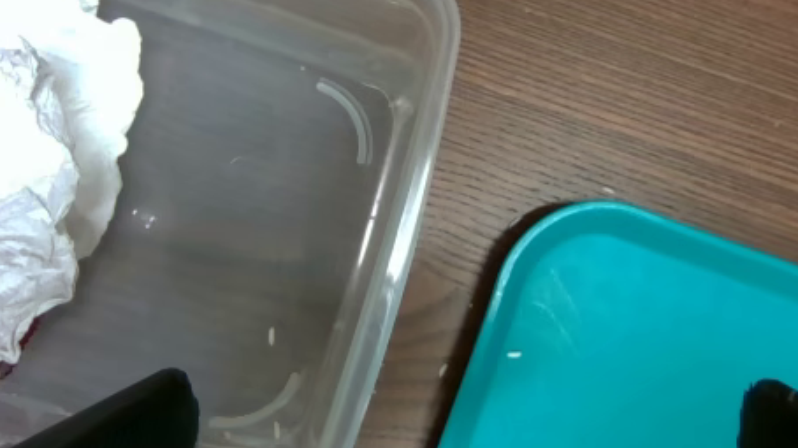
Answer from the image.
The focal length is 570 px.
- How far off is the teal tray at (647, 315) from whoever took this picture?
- Around 26.1 cm.
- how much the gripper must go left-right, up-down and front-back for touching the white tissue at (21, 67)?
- Looks like 14.6 cm left, 3.0 cm up and 11.4 cm forward.
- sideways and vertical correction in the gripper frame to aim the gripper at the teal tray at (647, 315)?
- To line the gripper up with the teal tray at (647, 315) in its own frame, it should move 8.1 cm right and 9.0 cm down.
